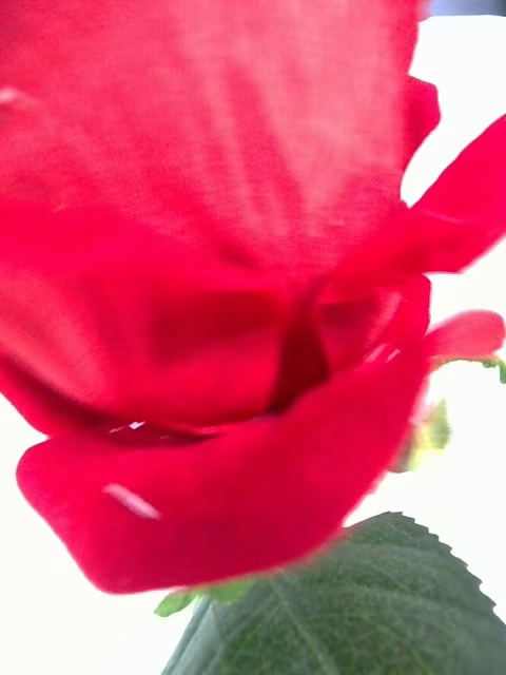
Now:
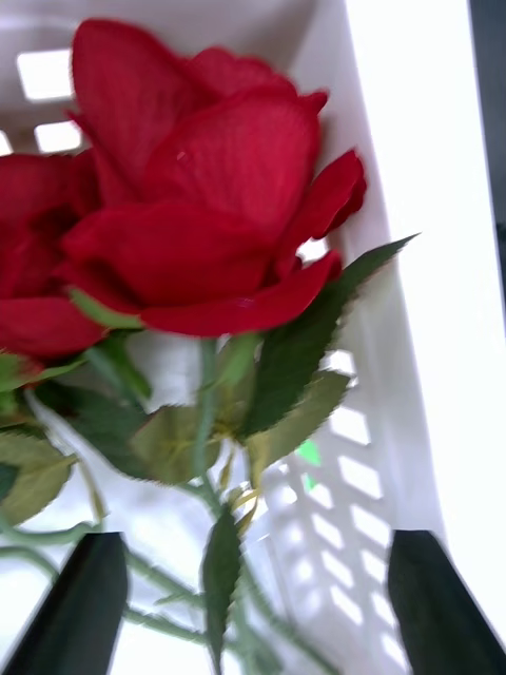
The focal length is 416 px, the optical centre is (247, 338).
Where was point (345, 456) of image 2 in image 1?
out of view
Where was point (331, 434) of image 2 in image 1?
out of view
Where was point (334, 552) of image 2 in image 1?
out of view
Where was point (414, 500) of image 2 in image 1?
out of view
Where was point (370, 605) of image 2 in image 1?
out of view
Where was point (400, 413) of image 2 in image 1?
out of view
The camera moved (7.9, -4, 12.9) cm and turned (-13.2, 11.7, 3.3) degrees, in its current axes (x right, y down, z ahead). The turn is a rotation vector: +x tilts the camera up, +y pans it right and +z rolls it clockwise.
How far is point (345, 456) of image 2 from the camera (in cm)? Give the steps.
Match in image 1: out of view, so can't triangulate
Depth by eye ≈ 18.2 cm
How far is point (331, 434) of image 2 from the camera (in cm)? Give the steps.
Match in image 1: out of view, so can't triangulate
Depth by eye ≈ 18.5 cm
